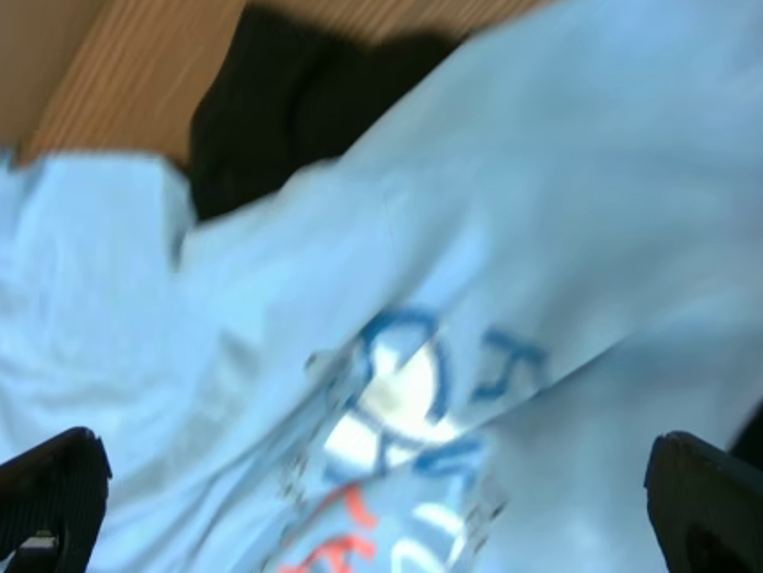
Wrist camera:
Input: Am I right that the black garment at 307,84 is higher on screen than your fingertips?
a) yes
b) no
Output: a)
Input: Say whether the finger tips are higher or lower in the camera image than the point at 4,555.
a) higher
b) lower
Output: a)
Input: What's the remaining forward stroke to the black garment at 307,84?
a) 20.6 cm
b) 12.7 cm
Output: a)
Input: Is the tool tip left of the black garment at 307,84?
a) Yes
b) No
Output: b)
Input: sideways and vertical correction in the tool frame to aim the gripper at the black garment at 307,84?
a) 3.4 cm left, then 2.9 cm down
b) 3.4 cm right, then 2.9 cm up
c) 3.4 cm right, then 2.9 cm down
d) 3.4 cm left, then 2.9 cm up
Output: d)
